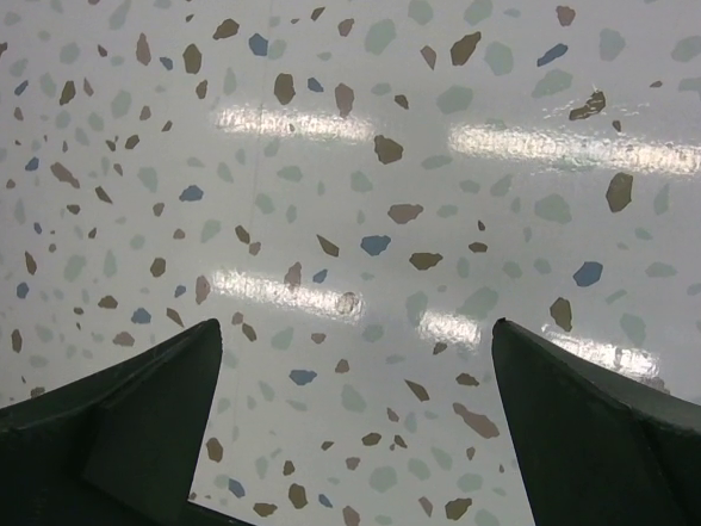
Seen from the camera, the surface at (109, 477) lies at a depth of 8.4 cm.
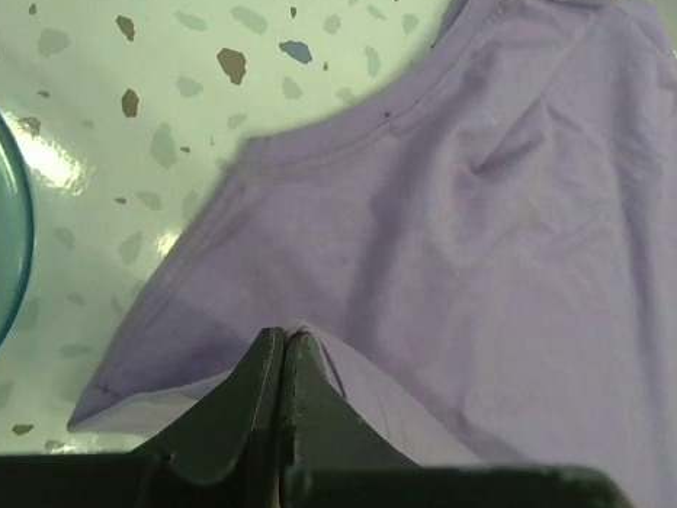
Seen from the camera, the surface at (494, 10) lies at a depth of 36.6 cm.
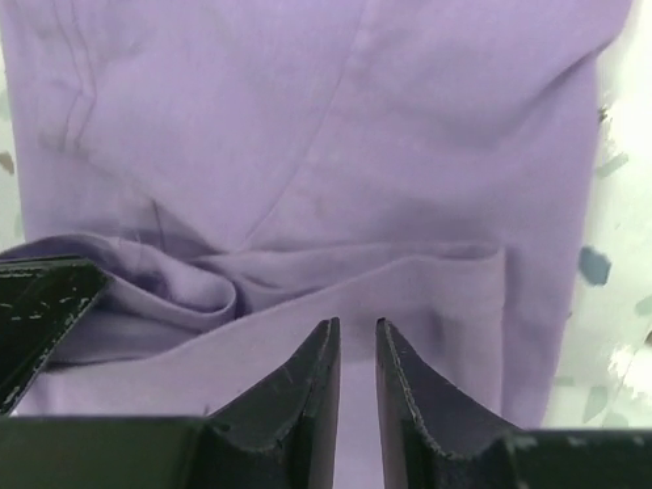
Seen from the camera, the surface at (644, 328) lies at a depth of 15.7 cm.
